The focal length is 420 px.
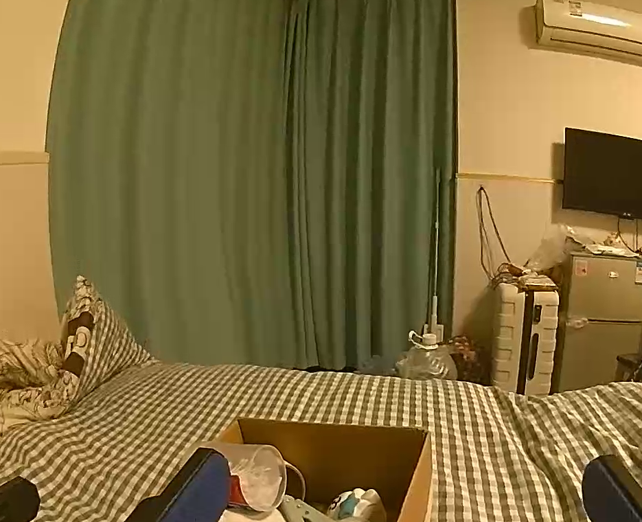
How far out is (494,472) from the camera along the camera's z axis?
0.431m

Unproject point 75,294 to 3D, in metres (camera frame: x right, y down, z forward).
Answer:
(-0.486, 0.044, 0.732)

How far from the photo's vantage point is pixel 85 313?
0.711m

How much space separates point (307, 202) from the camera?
237.7cm

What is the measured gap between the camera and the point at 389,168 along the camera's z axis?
2.213 m

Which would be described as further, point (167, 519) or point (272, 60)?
point (272, 60)

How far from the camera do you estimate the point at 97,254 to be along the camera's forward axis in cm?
108.5

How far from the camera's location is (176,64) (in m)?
1.344

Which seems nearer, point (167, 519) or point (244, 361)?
point (167, 519)

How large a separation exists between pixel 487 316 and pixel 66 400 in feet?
6.508

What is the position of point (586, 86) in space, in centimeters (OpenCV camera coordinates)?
(132.7, -100.3, 179.9)

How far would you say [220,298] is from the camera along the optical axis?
1687 mm

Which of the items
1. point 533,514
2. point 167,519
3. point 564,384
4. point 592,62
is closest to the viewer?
point 167,519

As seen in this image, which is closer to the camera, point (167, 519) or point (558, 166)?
point (167, 519)

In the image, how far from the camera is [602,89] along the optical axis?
5.798ft

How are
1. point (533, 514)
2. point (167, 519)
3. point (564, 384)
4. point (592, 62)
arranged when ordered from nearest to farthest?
point (167, 519) → point (533, 514) → point (564, 384) → point (592, 62)

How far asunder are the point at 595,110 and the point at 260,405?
2160 millimetres

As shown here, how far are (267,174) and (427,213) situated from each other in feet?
2.806

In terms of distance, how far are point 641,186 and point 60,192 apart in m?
2.393

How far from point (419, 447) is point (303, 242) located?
204.0 cm

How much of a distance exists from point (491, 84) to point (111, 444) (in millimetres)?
2237

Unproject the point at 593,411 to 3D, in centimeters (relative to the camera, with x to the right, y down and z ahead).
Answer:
(40.3, 21.8, 50.7)

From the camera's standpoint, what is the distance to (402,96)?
2182 millimetres
